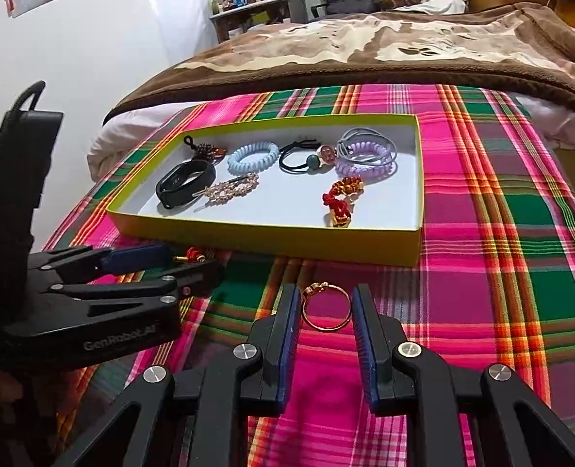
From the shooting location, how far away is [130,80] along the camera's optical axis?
1.464 meters

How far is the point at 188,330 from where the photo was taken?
183mm

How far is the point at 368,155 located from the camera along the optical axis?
265 millimetres

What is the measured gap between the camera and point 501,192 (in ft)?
0.630

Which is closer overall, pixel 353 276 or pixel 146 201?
pixel 353 276

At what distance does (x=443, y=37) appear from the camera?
2.758 feet

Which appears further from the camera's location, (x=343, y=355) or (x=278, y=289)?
(x=278, y=289)

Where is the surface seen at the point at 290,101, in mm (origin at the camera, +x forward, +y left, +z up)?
(406, -2, 192)

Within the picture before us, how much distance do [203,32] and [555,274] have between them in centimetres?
263.9

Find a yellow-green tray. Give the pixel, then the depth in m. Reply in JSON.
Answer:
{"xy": [277, 235], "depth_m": 0.187}

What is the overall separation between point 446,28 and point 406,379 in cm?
144.6

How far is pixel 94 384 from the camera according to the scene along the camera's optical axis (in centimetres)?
16.2

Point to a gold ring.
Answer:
(326, 306)

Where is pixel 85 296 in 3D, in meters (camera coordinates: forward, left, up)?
(0.118, 0.098, -0.031)

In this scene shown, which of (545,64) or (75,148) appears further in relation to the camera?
(75,148)

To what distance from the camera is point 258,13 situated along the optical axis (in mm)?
2068

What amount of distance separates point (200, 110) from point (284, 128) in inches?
10.32

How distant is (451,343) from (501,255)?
0.238ft

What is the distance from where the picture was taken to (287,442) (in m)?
0.121
